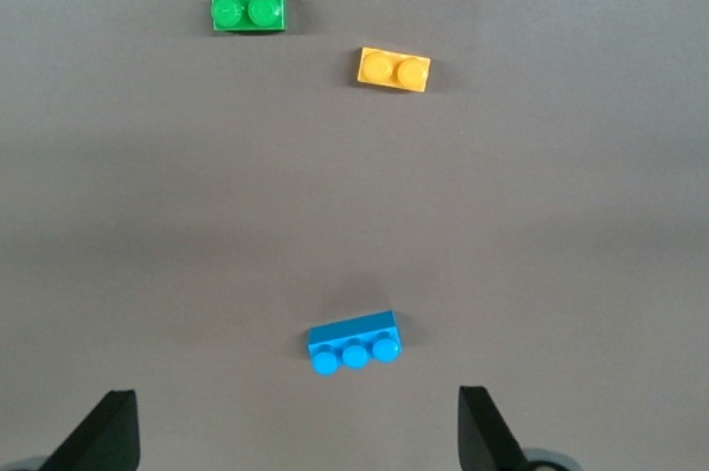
<question>If the picture were reflected across its vertical centre line, is the block at (353, 342) then to the right or left of the green brick at (239, 13)?</question>
<answer>left</answer>
<question>To move the view from the block at (353, 342) over to the green brick at (239, 13), should the camera pan left or right?</question>
<answer>left</answer>
